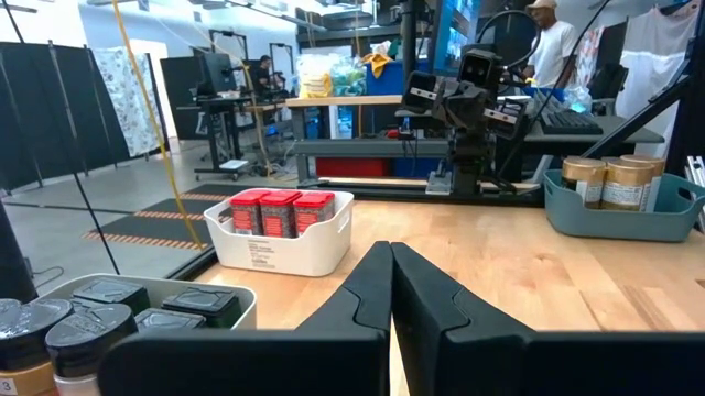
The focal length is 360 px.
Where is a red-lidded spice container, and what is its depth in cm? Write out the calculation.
Position in the image: (278, 202)
Endpoints: (262, 213), (294, 213)
Apparent span = 294 - 262 = 32 px
Actual span ≈ 4.9 cm
Depth = focal length · actual span / apparent span = 360 · 4.9 / 32 = 55.1 cm
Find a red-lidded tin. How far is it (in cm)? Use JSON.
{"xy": [246, 201], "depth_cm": 54.2}
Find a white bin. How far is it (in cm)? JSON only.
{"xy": [306, 256], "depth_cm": 47.3}
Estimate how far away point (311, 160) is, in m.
2.781
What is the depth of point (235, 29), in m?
5.049
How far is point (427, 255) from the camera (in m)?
0.532
